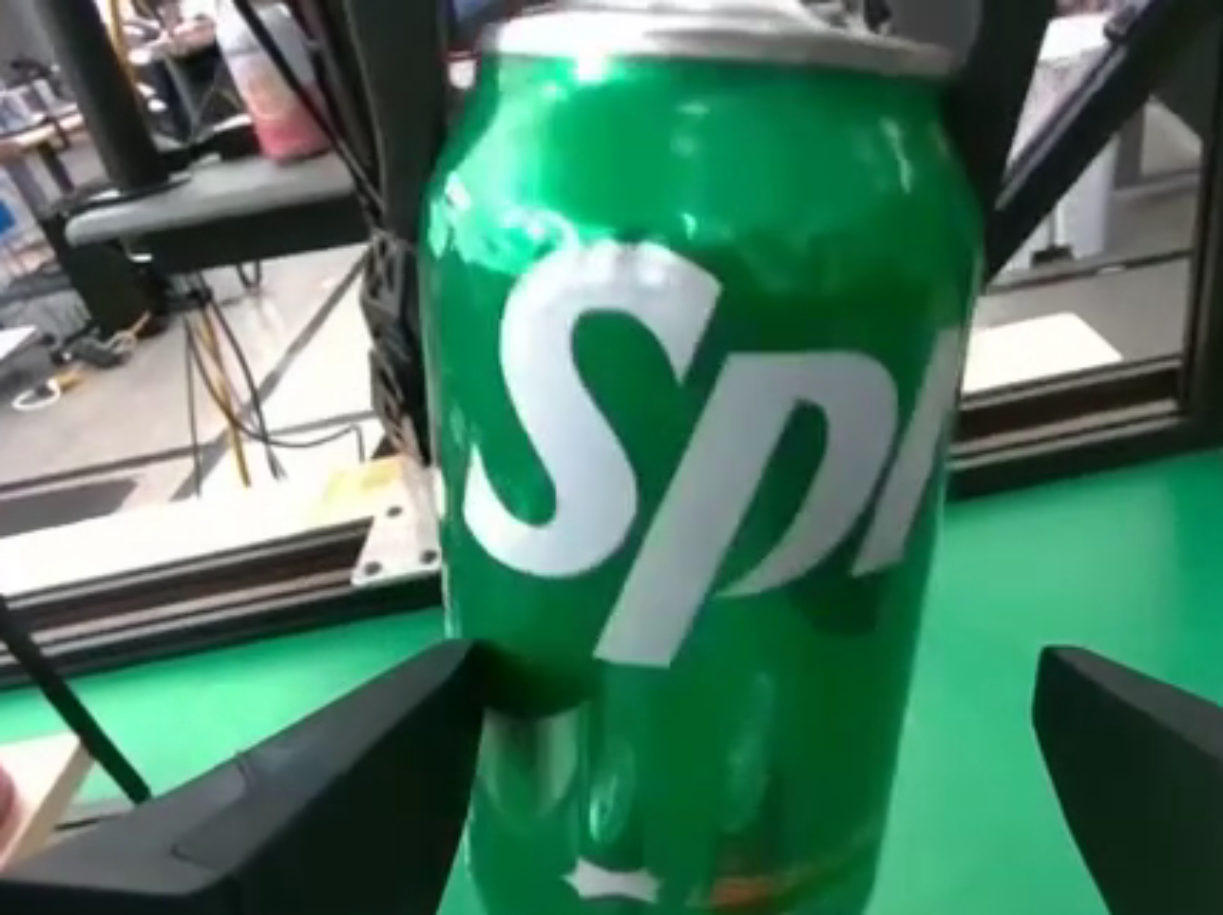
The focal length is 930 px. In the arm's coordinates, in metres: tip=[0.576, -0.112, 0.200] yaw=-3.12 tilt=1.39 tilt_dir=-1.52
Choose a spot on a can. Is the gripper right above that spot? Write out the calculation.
Can: pixel (699, 488)
Spot straight below the gripper: (763, 682)
Offset right in the image ≈ -0.002 m
Offset up in the image ≈ -0.008 m (measured in the arm's xy plane; from this camera angle, the point appears above the landing spot)
Image right, in the arm's axes = (cos(yaw), sin(yaw)) = (cos(-3.12), sin(-3.12)) = (-1.000, -0.022)
Image up, in the arm's axes = (-sin(yaw), cos(yaw)) = (0.022, -1.000)
Move = offset right × image right + offset up × image up = -0.002 × (-1.000, -0.022) + (-0.008) × (0.022, -1.000) = (0.002, 0.008) m
Target = tip + move = (0.576, -0.112) + (0.002, 0.008) = (0.578, -0.104) m
Distance to move = √(0.002² + 0.008²) = 0.008 m
Lined up (within 0.02 m)? 0.008 < 0.02, so yes
